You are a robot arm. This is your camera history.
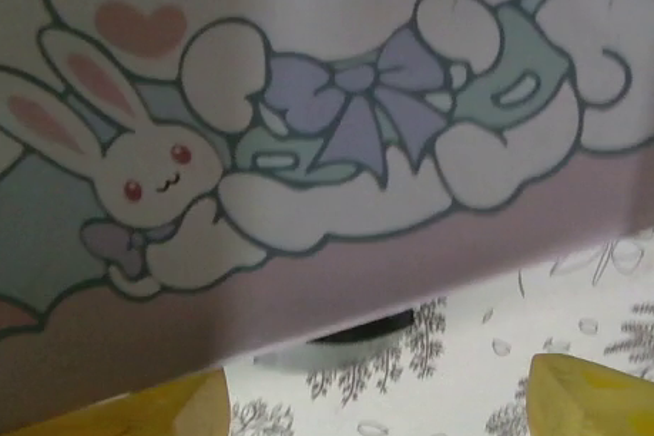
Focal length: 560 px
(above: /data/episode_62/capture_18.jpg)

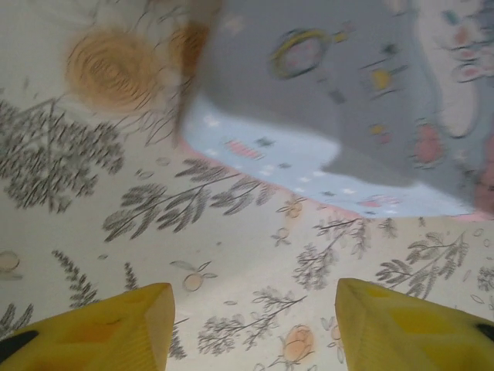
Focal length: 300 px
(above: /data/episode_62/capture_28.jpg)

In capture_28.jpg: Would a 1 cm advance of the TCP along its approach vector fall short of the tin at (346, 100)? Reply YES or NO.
YES
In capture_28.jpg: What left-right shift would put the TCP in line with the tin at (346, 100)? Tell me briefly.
2.8 cm right, more or less.
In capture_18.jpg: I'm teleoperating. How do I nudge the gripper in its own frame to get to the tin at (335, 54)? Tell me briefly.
I'd say 0.5 cm left, 5.7 cm up and 0.7 cm back.
